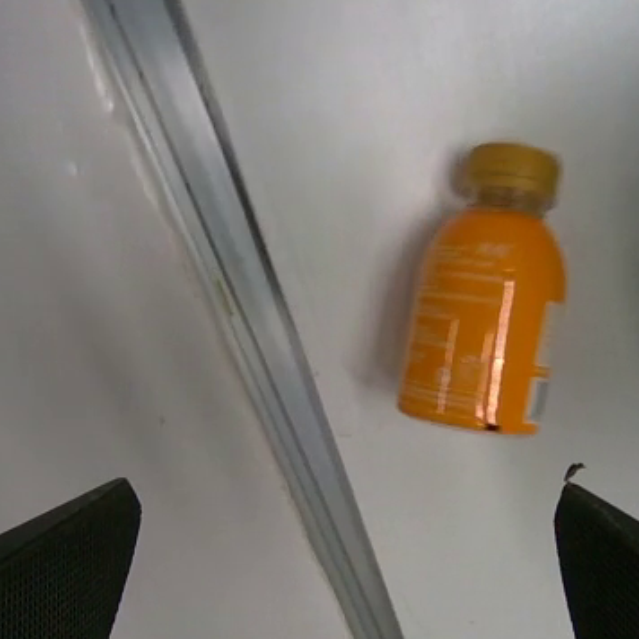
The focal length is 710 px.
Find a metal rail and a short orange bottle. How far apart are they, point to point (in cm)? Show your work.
Metal rail: pixel (248, 334), depth ≈ 32.8 cm
Short orange bottle: pixel (487, 316), depth ≈ 26.9 cm
Gap in the image plane ≈ 10.2 cm
Depth gap = 32.8 − 26.9 = 5.9 cm
Distance = √(gap in the image plane² + depth gap²) = √(10.2² + 5.9²) = 11.8 cm
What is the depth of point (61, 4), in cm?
26.9
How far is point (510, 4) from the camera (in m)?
0.284
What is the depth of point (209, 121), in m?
0.292
